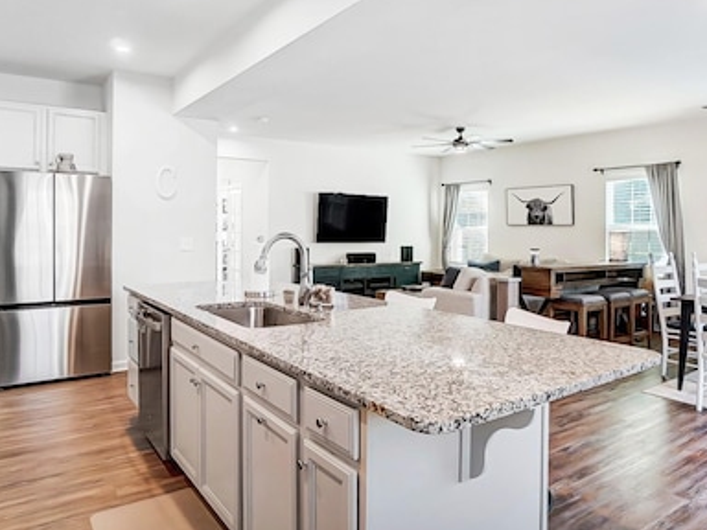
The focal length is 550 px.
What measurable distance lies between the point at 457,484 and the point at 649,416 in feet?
9.21

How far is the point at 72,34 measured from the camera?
3.75 m

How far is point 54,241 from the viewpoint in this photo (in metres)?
4.45

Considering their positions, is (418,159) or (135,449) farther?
(418,159)

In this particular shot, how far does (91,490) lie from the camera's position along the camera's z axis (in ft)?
9.00

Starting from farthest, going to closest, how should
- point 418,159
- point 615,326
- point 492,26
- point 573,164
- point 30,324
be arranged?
point 418,159
point 573,164
point 615,326
point 30,324
point 492,26

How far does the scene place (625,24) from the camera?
3134 millimetres

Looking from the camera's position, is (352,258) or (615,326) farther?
(352,258)

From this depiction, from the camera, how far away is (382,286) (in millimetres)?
8160

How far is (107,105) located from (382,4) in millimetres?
3345

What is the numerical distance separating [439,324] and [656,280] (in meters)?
3.33

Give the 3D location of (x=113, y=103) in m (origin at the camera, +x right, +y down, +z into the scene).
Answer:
(-2.12, -1.43, 4.72)

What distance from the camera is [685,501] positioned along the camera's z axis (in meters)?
2.65

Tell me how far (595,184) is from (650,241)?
38.7 inches

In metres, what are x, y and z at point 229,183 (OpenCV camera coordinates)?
(-1.79, -1.19, 7.78)

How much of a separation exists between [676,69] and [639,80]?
13.3 inches

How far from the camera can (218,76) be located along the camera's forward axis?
403cm

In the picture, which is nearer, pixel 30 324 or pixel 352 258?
pixel 30 324

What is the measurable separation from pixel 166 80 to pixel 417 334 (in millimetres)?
3965

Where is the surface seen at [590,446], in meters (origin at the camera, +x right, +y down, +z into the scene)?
(1.38, 1.05, 3.28)

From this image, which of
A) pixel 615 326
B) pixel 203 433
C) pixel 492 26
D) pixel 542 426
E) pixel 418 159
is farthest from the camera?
pixel 418 159

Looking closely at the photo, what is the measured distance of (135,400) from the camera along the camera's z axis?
345 cm

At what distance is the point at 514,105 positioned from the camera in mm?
5258
